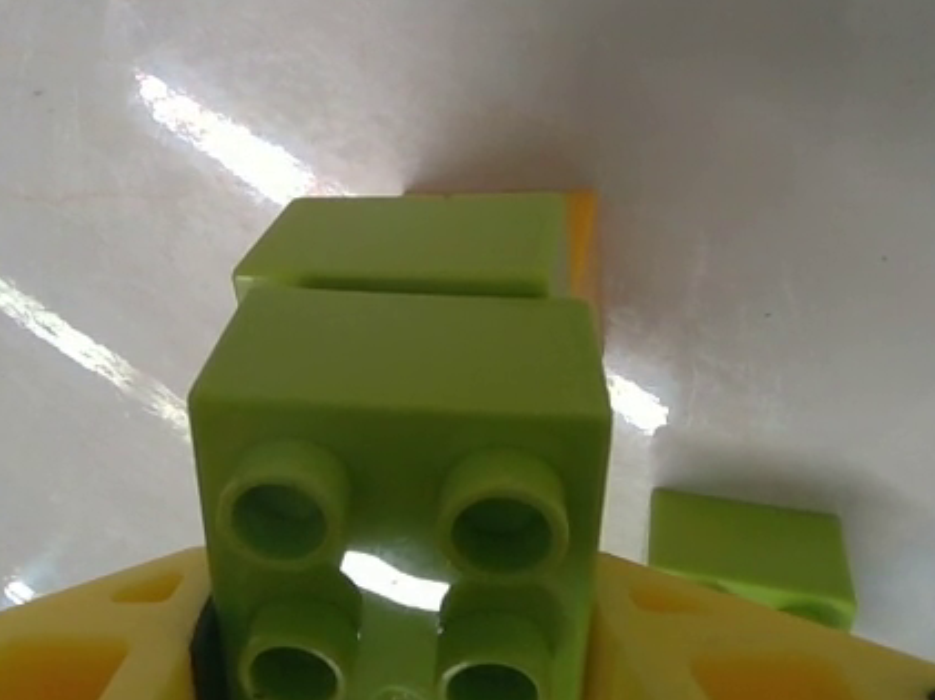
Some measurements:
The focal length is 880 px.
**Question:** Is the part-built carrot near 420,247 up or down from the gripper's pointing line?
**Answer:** up

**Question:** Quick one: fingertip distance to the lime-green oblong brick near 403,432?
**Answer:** 3.5 cm

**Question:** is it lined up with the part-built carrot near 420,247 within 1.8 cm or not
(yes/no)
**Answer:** no

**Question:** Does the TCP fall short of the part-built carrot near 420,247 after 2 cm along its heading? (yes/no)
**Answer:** no

